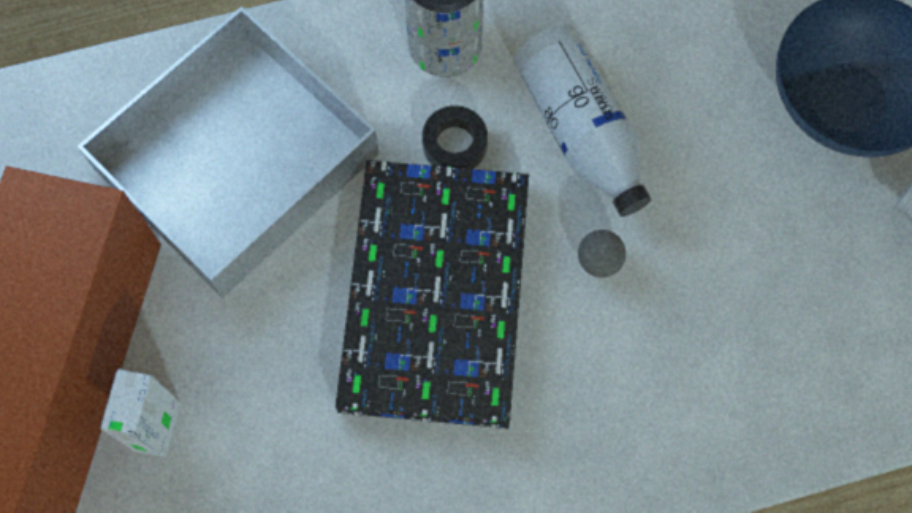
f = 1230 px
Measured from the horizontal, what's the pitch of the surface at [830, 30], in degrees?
44°

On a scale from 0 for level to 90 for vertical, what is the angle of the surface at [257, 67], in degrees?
0°

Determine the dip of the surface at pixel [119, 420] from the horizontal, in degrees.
0°

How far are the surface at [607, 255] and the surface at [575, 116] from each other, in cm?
11.8 cm

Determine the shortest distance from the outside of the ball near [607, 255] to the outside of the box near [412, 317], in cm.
4.5 cm

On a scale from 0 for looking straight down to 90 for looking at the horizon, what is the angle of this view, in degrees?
18°

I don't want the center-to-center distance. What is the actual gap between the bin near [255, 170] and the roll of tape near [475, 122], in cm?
3.8 cm

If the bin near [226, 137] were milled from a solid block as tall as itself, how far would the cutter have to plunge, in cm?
4.9 cm

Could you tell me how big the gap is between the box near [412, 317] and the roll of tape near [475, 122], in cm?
0.4 cm

